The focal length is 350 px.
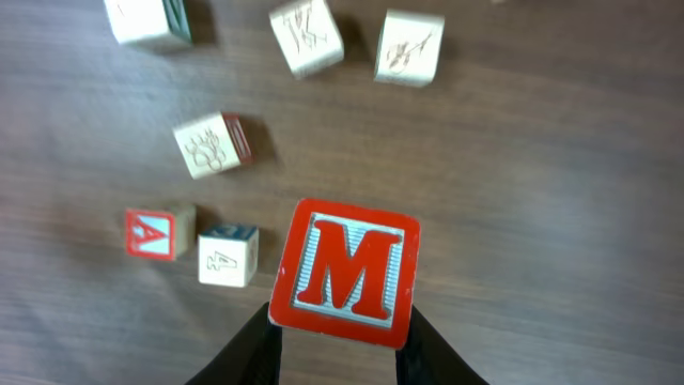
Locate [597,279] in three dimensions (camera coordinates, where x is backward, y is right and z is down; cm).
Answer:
(-23.4, 17.7, 6.0)

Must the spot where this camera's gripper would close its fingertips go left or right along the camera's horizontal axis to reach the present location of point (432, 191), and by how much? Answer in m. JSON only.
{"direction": "right", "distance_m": 0.061}

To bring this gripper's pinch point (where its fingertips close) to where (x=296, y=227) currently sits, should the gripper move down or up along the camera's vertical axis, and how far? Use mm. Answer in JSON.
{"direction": "up", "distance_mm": 26}

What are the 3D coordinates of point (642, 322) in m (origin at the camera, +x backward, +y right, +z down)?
(-0.240, 0.212, 0.091)

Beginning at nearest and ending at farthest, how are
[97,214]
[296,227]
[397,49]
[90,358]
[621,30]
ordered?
[296,227] < [397,49] < [621,30] < [97,214] < [90,358]

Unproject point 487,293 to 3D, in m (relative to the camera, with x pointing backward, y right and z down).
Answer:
(-0.239, 0.103, 0.070)

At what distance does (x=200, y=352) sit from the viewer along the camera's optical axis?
0.838ft

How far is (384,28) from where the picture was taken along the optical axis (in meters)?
0.179

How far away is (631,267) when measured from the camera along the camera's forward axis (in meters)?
0.232

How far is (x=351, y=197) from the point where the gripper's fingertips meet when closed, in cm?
13.6

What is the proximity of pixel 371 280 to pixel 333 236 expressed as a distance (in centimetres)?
1.3

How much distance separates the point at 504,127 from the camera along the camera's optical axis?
215 millimetres

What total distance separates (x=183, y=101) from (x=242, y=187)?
6.5 cm

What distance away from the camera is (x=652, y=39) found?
0.663 ft

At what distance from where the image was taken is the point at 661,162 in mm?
217

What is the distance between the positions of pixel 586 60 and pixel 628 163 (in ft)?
0.233

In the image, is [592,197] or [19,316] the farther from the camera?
[19,316]

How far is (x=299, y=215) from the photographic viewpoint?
0.084 m

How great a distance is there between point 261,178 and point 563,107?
19.4 centimetres

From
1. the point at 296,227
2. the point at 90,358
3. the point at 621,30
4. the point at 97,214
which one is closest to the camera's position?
the point at 296,227

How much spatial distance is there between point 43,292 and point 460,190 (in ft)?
0.995

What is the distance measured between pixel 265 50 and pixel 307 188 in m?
0.089

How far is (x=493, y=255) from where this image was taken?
9.16 inches

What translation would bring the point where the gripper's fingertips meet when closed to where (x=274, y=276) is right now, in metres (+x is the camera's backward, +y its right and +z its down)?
(-0.146, -0.045, 0.024)

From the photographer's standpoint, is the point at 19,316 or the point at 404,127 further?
the point at 19,316

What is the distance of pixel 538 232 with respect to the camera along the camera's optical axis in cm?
22.9

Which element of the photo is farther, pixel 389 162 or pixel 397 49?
pixel 389 162
